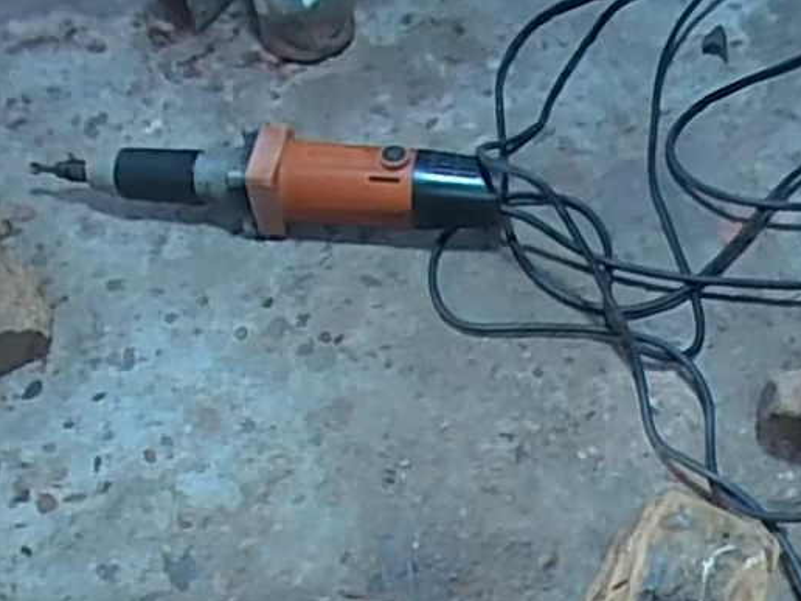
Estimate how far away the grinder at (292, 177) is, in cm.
73.4
